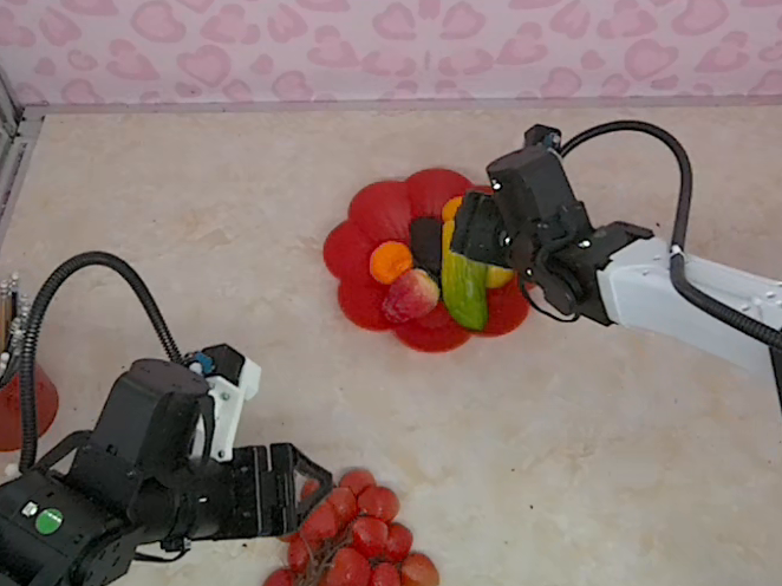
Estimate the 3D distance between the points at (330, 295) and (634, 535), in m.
0.40
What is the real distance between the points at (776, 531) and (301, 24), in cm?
79.8
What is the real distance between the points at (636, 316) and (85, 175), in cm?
78.3
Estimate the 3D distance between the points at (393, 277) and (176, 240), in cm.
28.2
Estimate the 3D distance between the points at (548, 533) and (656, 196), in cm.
46.5
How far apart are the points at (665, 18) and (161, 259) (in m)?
0.72
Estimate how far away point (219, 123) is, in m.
1.22
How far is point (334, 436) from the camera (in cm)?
93.1
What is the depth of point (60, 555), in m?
0.52
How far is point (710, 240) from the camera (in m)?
1.09
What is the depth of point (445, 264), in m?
0.99
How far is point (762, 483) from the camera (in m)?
0.90
